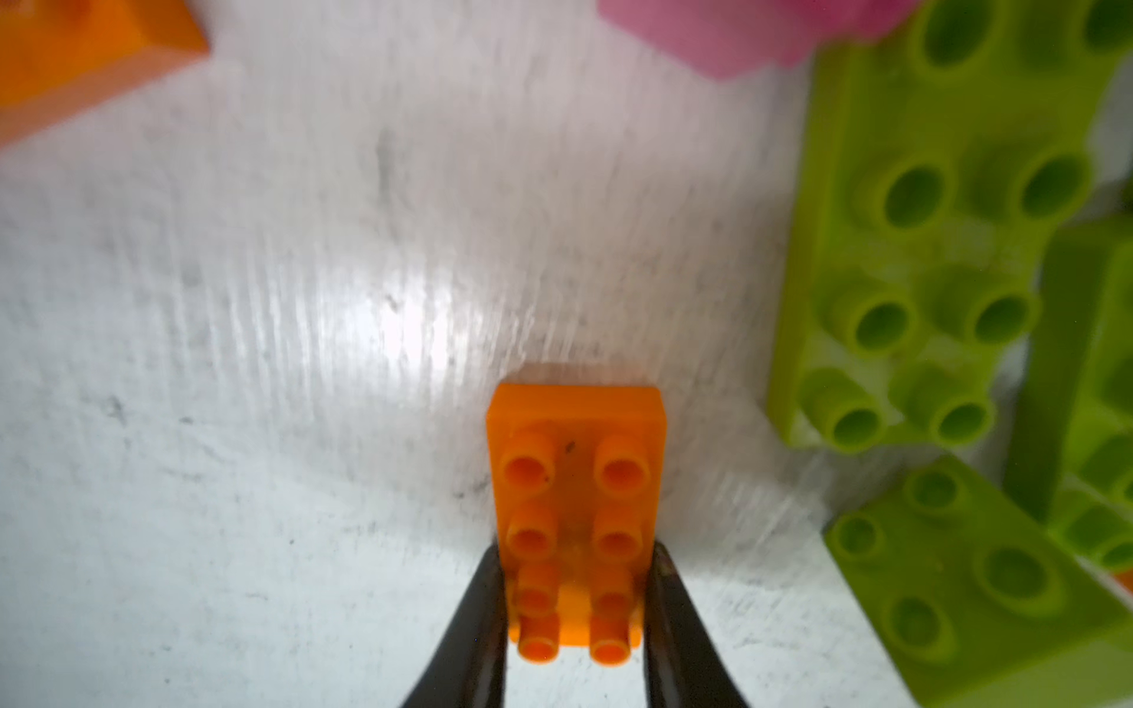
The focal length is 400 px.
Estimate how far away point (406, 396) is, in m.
0.082
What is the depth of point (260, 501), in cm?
9.2
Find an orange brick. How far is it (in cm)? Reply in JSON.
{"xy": [576, 441], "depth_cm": 7.3}
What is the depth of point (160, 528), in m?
0.096
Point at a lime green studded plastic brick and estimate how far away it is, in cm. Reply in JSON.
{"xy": [1001, 628], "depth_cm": 6.4}
